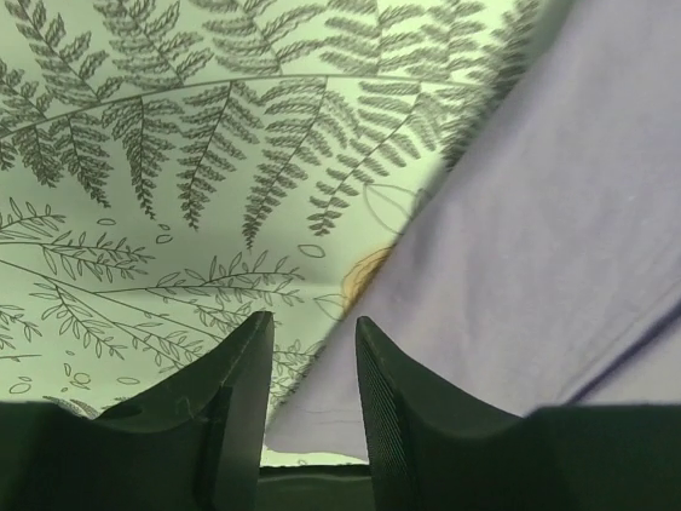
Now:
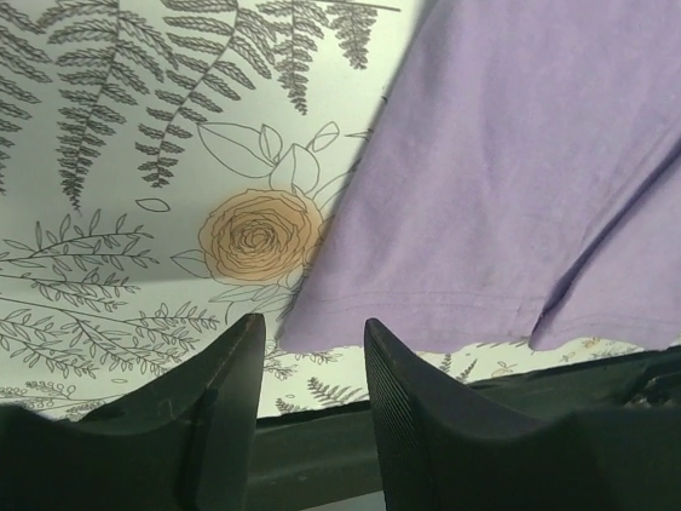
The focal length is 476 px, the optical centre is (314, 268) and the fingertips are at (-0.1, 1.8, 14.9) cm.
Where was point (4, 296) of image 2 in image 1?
[170, 317]
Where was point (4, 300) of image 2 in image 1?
[169, 321]
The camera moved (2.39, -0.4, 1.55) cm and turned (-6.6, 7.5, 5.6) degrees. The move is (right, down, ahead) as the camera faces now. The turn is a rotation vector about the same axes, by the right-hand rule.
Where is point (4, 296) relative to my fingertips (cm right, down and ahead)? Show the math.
In image 1: (170, 317)
Lens distortion: small
Without the rotation = (170, 317) rotated by (6.6, -7.5, -5.6) degrees = (103, 281)
Shift in x = 103 - 4 = 99 px
Pixels from centre = 103 - 314 = -211 px
Depth = (focal length * move right - pixels from centre * move ahead) / shift = (476 * 2.39 - (-211) * 1.55) / 99 = (1137.64 - (-327.05)) / 99 = 1464.69 / 99 = 14.8 cm
Right of the camera ≈ -9.8 cm
Down from the camera ≈ 0.9 cm
Offset = (right, down, depth) - fingertips = (-9.8, 0.9, 14.8) - (-0.1, 1.8, 14.9) = (-9.7, -0.9, -0.1) cm
Would closing now pinch that exact spot? no
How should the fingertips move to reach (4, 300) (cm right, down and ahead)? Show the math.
In image 1: (169, 321)
Lens distortion: small
Without the rotation = (169, 321) rotated by (6.6, -7.5, -5.6) degrees = (103, 285)
Shift in x = 103 - 4 = 99 px
Pixels from centre = 103 - 314 = -211 px
Depth = (focal length * move right - pixels from centre * move ahead) / shift = (476 * 2.39 - (-211) * 1.55) / 99 = (1137.64 - (-327.05)) / 99 = 1464.69 / 99 = 14.8 cm
Right of the camera ≈ -9.8 cm
Down from the camera ≈ 1.0 cm
Offset = (right, down, depth) - fingertips = (-9.8, 1.0, 14.8) - (-0.1, 1.8, 14.9) = (-9.7, -0.8, -0.1) cm
Would closing now pinch that exact spot? no
